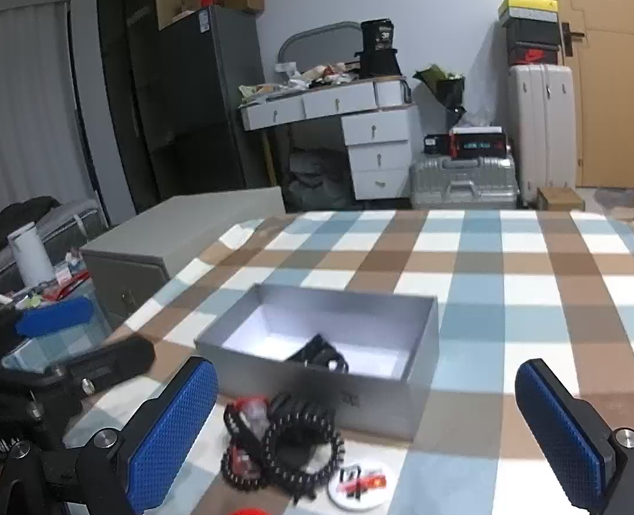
- I'd like the distance from the camera to the point at <303, 184>. Measure in m. Tell me briefly.
- The camera is 2.1 m from the point at <303, 184>.
- Is the point at <115, 89> nearer to the camera than the point at <596, 256>, or the other way round? Tell me briefly.
- Closer: the point at <596, 256>
- am i right that the point at <372, 487> is further from camera than the point at <457, 144>
- No.
- Given the point at <330, 218> and the point at <627, 113>, return the one closer to the camera. Tell me briefly.
- The point at <330, 218> sits closer.
- Now find how far the point at <627, 113> is from the point at <330, 218>. Measure in m. Tell me briefly.
- Around 2.1 m, point to point.
